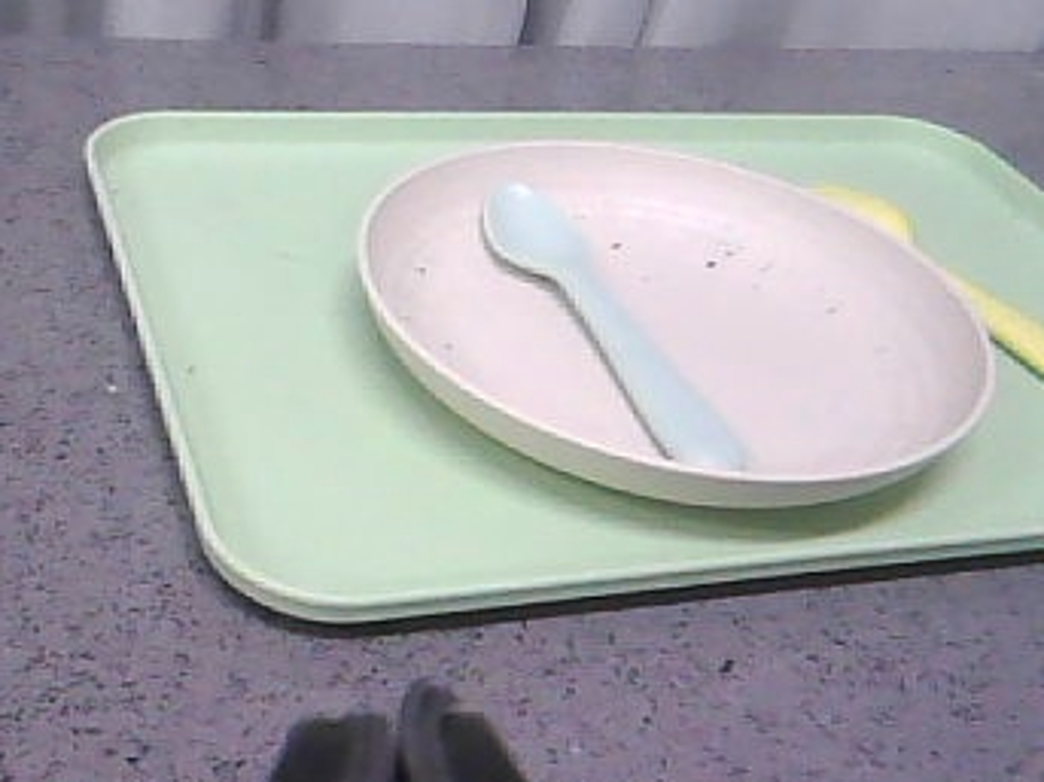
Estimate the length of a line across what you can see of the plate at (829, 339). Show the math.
Real span ≈ 19.2 cm
Edges: (360, 263), (990, 389)
Span in pixels = √((990 − 360)² + (389 − 263)²) = 642 px
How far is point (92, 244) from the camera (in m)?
0.497
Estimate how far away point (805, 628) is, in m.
0.392
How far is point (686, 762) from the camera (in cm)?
34.8
